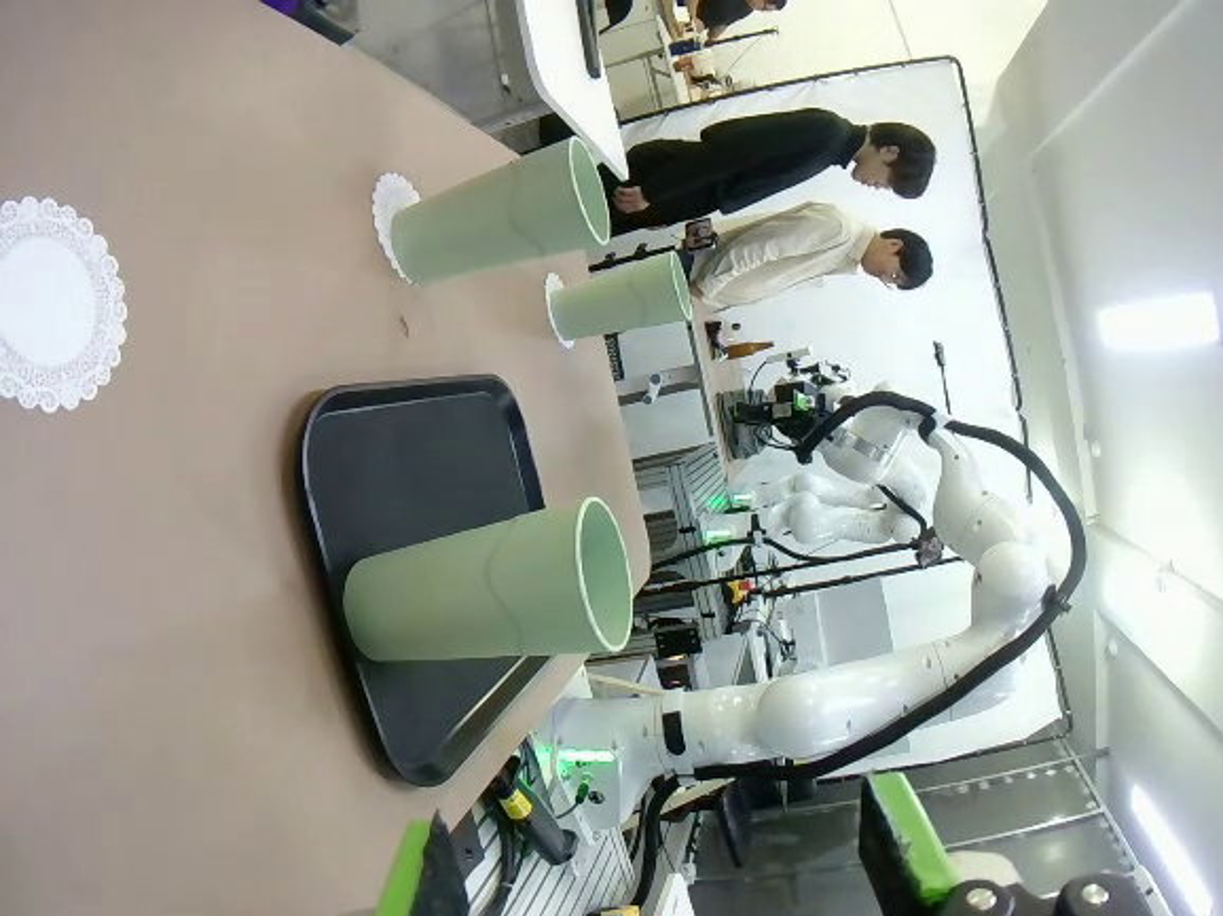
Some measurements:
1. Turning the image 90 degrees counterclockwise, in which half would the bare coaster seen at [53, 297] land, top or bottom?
bottom
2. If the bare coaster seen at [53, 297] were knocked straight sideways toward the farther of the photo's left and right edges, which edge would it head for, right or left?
right
